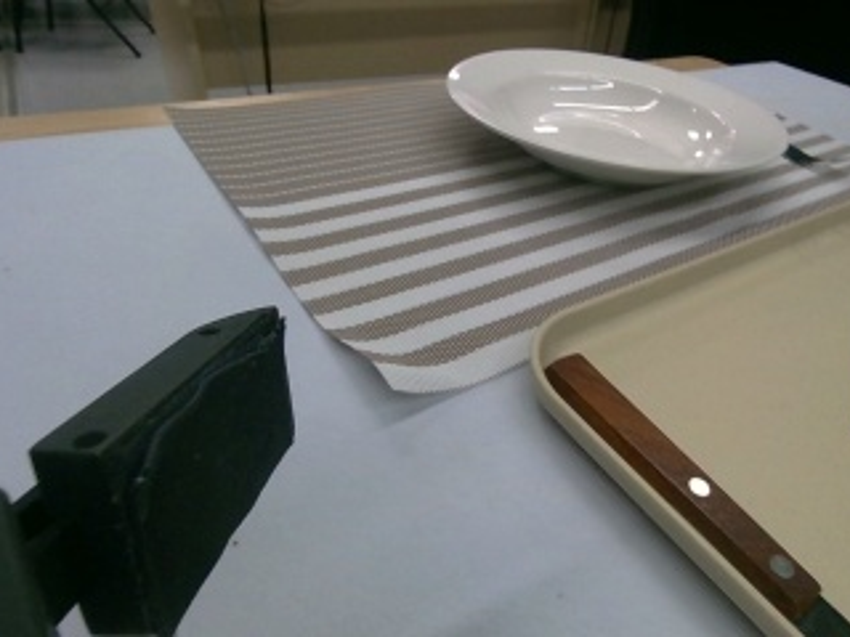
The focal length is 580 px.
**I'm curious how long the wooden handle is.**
9.6cm

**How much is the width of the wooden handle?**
1.3cm

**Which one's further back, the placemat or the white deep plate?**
The white deep plate

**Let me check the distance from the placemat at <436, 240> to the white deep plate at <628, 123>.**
21.3cm

